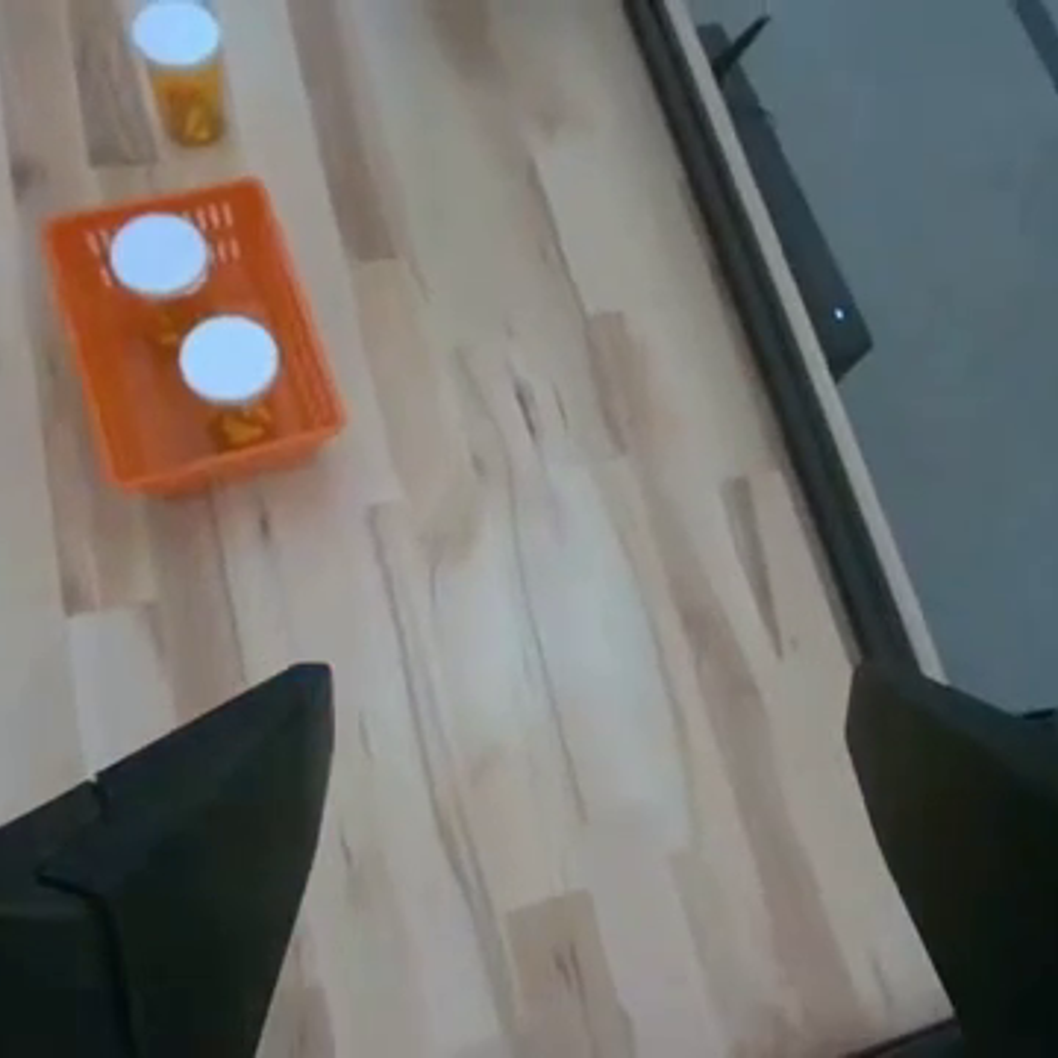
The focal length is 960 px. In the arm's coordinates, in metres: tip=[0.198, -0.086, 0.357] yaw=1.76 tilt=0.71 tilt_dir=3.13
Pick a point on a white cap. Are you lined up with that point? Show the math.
White cap: pixel (227, 351)
Spot straight below the gripper: (391, 828)
Gap right in the image ~ -0.089 m
Gap up in the image ~ 0.211 m
Image right, in the arm's axes = (cos(yaw), sin(yaw)) = (cos(1.76), sin(1.76)) = (-0.188, 0.982)
Image up, in the arm's axes = (-sin(yaw), cos(yaw)) = (-0.982, -0.188)
Move = gap right * image right + gap up * image up = -0.089 * (-0.188, 0.982) + 0.211 * (-0.982, -0.188) = (-0.190, -0.127) m
Target = tip + move = (0.198, -0.086) + (-0.190, -0.127) = (0.008, -0.213) m
Distance to move = sqrt((-0.190)**2 + (-0.127)**2) = 0.229 m
Lined up (within 0.02 m)? 0.229 >= 0.02, so no
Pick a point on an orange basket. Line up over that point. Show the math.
Orange basket: pixel (157, 424)
Spot straight below the gripper: (391, 828)
Gap right in the image ~ -0.130 m
Gap up in the image ~ 0.202 m
Image right, in the arm's axes = (cos(yaw), sin(yaw)) = (cos(1.76), sin(1.76)) = (-0.188, 0.982)
Image up, in the arm's axes = (-sin(yaw), cos(yaw)) = (-0.982, -0.188)
Move = gap right * image right + gap up * image up = -0.130 * (-0.188, 0.982) + 0.202 * (-0.982, -0.188) = (-0.174, -0.166) m
Target = tip + move = (0.198, -0.086) + (-0.174, -0.166) = (0.024, -0.252) m
Distance to move = sqrt((-0.174)**2 + (-0.166)**2) = 0.240 m
Lined up before moving (within 0.02 m)? 0.240 >= 0.02, so no
